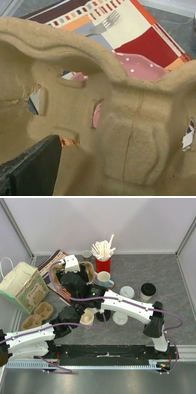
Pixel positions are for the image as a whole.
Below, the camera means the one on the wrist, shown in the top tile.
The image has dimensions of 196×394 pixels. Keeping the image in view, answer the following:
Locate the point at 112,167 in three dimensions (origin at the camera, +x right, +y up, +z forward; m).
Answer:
(0.008, -0.035, 0.146)

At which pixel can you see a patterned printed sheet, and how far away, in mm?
[123,20], 620 mm

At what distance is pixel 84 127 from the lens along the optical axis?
6.96 inches

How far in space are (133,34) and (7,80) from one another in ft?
1.488

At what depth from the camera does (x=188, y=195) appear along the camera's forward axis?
0.149m

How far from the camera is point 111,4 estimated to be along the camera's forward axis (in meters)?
0.644

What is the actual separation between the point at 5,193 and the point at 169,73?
0.267 feet

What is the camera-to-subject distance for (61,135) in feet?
0.611

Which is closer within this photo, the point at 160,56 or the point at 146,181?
the point at 146,181

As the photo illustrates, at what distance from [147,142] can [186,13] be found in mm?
565

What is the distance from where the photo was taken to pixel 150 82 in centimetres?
13.1

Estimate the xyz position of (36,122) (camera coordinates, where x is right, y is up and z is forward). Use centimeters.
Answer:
(-4.0, -1.6, 19.7)

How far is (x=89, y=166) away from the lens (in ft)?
0.554

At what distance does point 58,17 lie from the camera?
25.52 inches

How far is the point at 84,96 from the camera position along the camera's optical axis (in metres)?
0.175

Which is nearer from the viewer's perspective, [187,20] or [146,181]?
[146,181]

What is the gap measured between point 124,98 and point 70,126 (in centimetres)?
5.6

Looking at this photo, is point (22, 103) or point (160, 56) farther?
point (160, 56)
